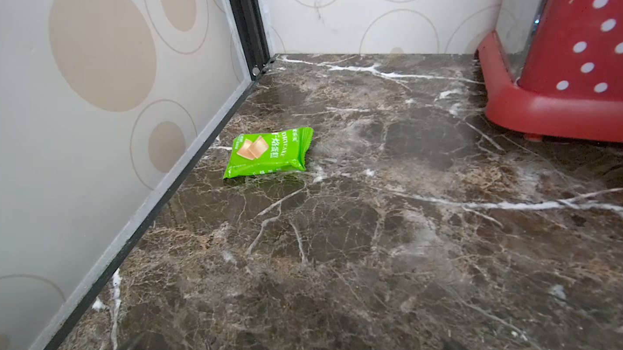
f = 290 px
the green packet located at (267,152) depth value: 26.8 cm
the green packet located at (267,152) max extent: 7.5 cm
